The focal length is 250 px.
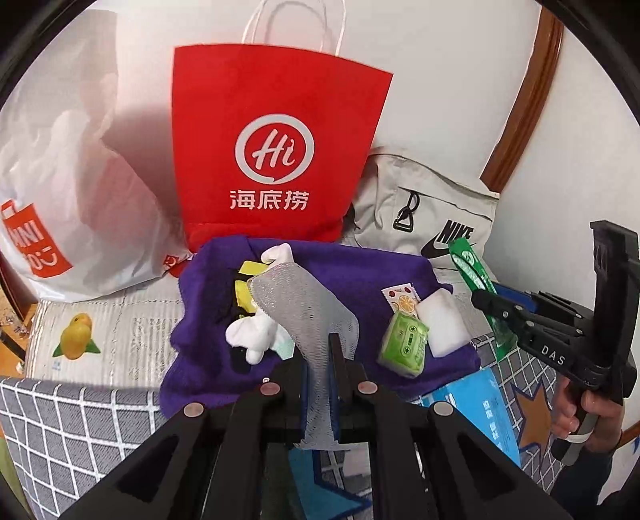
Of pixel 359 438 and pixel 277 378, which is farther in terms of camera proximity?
pixel 277 378

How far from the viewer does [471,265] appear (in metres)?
0.204

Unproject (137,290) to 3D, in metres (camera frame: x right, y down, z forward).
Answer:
(-0.232, 0.016, 0.260)

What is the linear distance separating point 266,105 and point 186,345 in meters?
0.241

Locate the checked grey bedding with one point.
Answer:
(72, 432)

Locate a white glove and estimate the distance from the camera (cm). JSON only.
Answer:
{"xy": [256, 332], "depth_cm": 19.2}

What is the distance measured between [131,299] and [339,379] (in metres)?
0.293

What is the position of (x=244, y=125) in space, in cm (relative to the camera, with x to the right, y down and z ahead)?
(-7.2, -15.4, 20.6)

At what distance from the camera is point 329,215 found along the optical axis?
0.327m

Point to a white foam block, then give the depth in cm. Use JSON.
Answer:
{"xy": [444, 324], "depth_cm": 28.4}

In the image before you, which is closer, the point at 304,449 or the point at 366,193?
the point at 304,449

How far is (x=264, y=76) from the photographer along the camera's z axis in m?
0.170

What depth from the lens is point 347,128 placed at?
9.18 inches

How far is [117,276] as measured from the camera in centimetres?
21.8

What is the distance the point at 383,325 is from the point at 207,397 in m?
0.231

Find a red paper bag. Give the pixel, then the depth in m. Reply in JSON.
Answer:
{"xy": [276, 152], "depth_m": 0.238}

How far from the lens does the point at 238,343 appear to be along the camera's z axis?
7.57 inches

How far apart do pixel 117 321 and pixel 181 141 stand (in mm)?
221

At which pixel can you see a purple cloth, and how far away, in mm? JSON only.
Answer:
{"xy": [360, 264], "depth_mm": 358}

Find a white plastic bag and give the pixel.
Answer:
(72,180)

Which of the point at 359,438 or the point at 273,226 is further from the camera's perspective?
the point at 273,226

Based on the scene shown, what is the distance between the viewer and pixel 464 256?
20.8 cm

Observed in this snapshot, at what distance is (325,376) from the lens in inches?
4.46
